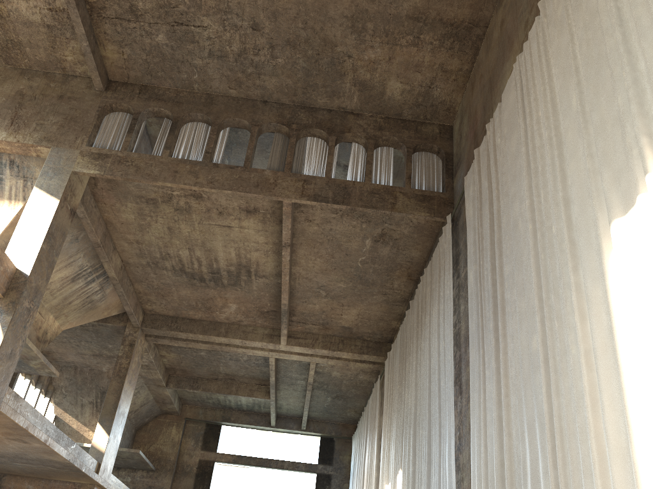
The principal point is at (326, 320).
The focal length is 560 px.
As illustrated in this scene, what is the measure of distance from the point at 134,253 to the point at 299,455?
41940 millimetres

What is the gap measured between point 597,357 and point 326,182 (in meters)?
8.15

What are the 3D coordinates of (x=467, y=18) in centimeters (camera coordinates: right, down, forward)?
(271, -579, 1076)

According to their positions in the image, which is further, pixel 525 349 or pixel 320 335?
pixel 320 335

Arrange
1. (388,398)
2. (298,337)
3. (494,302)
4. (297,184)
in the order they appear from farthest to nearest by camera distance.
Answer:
(298,337), (388,398), (297,184), (494,302)

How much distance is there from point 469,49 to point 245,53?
4.64 m

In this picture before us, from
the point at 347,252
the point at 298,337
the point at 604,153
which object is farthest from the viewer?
the point at 298,337

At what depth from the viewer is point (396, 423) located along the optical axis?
47.6 feet

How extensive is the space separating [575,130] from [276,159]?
25.4 feet

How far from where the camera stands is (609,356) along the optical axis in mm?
4752

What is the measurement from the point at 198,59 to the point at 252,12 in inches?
69.1

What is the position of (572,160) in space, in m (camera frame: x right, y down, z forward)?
(2.59, -1.69, 5.90)

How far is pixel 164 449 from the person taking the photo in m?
25.3

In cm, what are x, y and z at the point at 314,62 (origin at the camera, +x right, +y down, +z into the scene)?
(-25, -549, 1194)

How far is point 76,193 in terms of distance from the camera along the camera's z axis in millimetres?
11842

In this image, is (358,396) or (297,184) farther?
(358,396)

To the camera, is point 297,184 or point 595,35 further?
point 297,184

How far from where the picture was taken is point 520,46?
8743 mm

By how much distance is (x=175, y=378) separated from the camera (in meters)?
23.0

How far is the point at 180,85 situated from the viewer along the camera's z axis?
12.8m

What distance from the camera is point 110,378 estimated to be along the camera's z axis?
2185cm

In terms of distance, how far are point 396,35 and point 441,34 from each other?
0.88m

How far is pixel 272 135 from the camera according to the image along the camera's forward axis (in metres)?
16.6
